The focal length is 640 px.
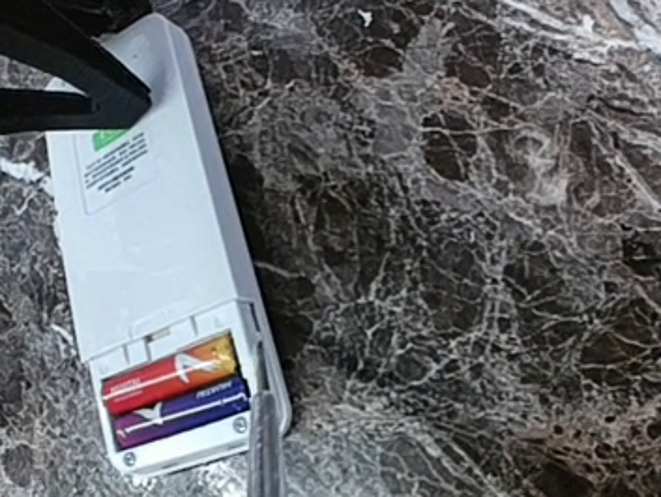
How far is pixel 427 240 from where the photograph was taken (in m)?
0.16

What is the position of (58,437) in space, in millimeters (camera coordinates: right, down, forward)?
(-89, 62, 191)

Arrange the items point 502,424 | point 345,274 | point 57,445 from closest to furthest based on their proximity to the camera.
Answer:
point 502,424, point 345,274, point 57,445

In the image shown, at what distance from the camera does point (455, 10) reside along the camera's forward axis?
0.17 metres

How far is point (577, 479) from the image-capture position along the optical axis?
0.447 feet

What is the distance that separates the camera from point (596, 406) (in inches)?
5.45

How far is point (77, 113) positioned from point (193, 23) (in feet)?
0.18

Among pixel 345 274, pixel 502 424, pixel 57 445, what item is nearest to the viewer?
pixel 502 424

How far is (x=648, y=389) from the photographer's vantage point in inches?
5.30

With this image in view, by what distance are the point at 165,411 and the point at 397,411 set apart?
6.0 centimetres

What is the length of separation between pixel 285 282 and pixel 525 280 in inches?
2.49

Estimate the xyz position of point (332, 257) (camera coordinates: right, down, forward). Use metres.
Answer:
(0.000, 0.002, 0.169)

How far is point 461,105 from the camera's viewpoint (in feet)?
0.54

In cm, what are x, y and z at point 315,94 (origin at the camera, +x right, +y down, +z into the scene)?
(-0.4, -4.4, 18.1)

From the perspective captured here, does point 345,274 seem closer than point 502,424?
No

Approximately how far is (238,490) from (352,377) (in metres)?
0.04

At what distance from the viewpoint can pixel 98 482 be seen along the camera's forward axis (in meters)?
0.18

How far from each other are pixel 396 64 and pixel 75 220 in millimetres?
104

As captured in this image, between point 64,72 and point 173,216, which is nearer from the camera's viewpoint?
point 64,72

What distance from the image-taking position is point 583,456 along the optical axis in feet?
0.45

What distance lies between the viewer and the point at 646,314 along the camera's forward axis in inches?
5.45

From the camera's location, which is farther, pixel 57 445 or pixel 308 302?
pixel 57 445

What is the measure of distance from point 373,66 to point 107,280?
96mm
